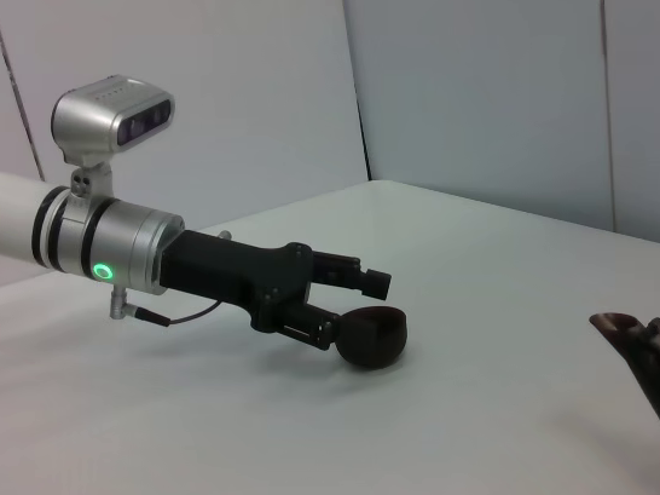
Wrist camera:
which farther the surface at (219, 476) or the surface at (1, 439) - The surface at (1, 439).
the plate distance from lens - Not in view.
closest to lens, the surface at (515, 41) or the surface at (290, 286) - The surface at (290, 286).
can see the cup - True.
